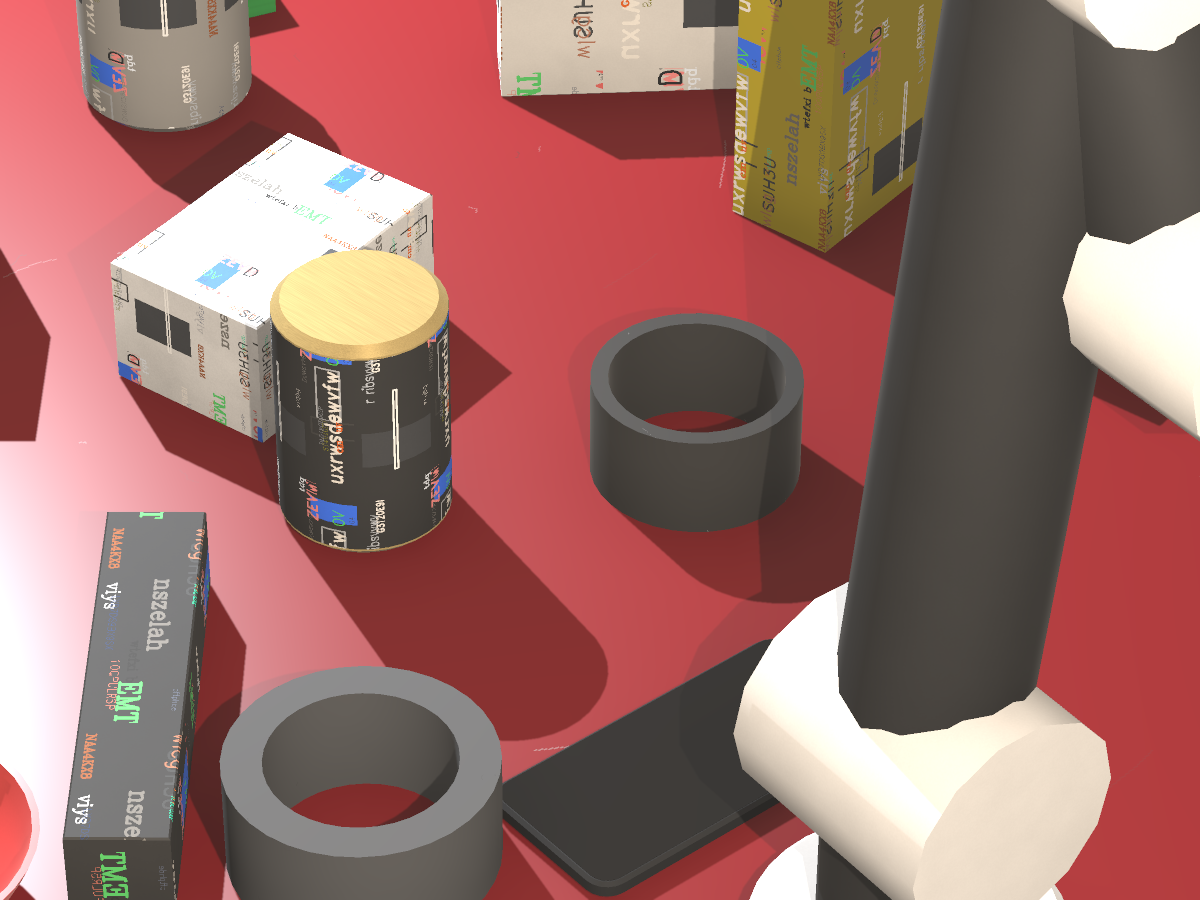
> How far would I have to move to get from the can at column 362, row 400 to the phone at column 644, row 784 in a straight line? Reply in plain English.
In the real scene, the can at column 362, row 400 and the phone at column 644, row 784 are separated by 0.7 feet, point to point.
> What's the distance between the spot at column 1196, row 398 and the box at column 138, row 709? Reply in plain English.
From the spot at column 1196, row 398 to the box at column 138, row 709 it is 1.6 feet.
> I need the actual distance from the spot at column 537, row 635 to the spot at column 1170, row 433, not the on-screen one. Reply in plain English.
Going straight from the spot at column 537, row 635 to the spot at column 1170, row 433 covers 1.0 feet.
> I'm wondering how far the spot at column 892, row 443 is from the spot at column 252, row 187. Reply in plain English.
The actual distance between the spot at column 252, row 187 and the spot at column 892, row 443 is close to 1.8 feet.
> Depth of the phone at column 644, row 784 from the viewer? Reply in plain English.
The camera sees the phone at column 644, row 784 at a depth of 5.7 feet.
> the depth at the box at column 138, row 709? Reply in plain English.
The box at column 138, row 709 sits 5.7 feet from the camera.
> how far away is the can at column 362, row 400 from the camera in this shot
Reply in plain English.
The scene depth at the can at column 362, row 400 is 5.9 feet.
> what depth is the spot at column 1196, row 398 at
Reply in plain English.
The spot at column 1196, row 398 lies at roughly 4.6 feet from the camera.
